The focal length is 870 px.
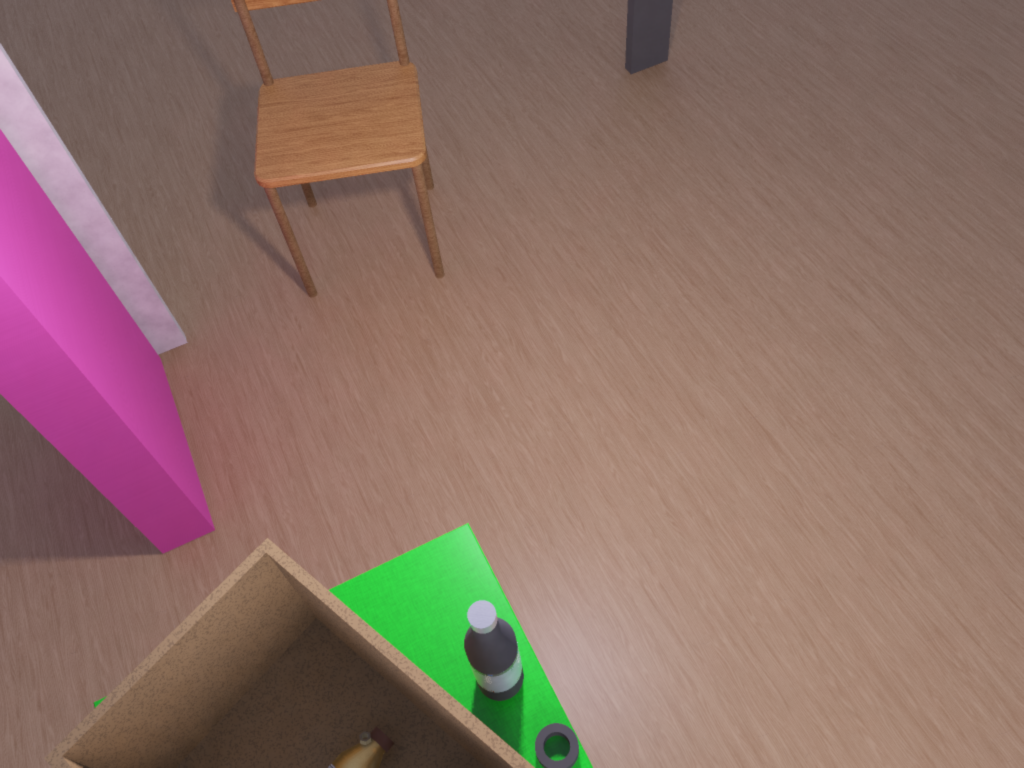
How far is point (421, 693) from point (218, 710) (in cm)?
31.6

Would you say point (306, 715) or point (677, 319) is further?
point (677, 319)

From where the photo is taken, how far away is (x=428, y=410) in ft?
7.544

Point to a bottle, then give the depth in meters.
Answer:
(493, 653), 0.950 meters

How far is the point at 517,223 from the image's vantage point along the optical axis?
8.732 feet

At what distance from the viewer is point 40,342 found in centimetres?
148.8

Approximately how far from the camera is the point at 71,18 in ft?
11.434

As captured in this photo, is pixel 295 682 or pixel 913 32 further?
pixel 913 32

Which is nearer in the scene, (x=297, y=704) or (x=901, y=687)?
(x=297, y=704)

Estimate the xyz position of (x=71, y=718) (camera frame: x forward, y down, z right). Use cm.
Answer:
(191.2, 73.9, -97.3)

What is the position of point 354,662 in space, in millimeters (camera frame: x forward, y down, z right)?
(1116, 359, -203)

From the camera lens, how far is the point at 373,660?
1.029 m

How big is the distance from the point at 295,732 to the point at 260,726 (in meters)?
0.046

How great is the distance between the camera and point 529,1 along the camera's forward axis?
130.65 inches

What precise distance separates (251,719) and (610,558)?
1097 millimetres

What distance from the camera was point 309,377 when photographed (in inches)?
94.07

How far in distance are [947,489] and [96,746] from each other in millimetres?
1880

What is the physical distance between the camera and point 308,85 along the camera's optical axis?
7.797 ft
